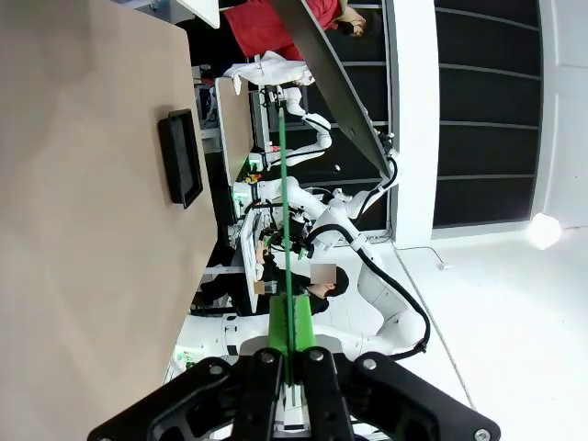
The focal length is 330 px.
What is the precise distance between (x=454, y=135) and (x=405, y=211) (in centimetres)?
141.9

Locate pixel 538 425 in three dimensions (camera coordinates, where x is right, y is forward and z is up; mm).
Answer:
(2267, 2047, -1853)

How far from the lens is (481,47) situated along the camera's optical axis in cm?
381.9

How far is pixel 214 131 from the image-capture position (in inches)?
71.52

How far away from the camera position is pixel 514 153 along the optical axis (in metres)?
4.621

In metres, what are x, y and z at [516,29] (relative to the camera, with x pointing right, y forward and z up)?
(3.386, 3.593, 2.969)

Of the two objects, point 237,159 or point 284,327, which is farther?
point 237,159

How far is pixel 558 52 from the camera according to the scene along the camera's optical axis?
11.127 ft

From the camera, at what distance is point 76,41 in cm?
29.4

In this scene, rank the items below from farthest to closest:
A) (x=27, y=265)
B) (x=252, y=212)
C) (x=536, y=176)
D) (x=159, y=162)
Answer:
(x=536, y=176) > (x=252, y=212) > (x=159, y=162) > (x=27, y=265)

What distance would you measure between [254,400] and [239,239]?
2.064m

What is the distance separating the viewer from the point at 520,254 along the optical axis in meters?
4.460

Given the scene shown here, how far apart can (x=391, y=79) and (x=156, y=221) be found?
14.662 ft

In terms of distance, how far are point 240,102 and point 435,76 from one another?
314.1 cm

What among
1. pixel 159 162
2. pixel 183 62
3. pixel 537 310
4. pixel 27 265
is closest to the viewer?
pixel 27 265

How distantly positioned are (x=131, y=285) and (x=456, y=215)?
5.622 meters

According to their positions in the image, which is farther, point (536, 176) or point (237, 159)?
point (536, 176)

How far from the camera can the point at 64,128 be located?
29.3 centimetres

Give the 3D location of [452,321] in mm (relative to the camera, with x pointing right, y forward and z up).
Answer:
(1869, 3508, -1126)

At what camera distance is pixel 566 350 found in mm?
2673

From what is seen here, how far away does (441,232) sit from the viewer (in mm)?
5229

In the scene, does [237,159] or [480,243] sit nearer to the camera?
[237,159]

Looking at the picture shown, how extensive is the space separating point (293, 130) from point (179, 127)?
4264mm
